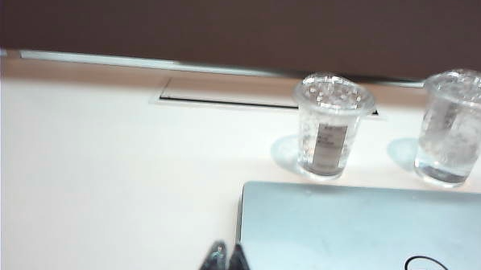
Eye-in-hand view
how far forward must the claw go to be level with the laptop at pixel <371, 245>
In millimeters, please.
In the gripper's forward direction, the gap from the tips to the laptop at pixel <371, 245> measures 173mm.
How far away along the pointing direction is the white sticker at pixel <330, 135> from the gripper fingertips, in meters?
The axial distance from the jaws to the white sticker at pixel <330, 135> is 0.283m.
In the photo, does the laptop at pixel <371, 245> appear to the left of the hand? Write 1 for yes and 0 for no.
0
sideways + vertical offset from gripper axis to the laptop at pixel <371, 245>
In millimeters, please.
Aligning the claw with the laptop at pixel <371, 245> in the end effector's frame takes 107mm to the right and 195mm down.
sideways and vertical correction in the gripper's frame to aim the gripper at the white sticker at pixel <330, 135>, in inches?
In the gripper's frame, pointing the fingers straight at the white sticker at pixel <330, 135> calls for a shift of 3.2in to the right and 5.7in down.
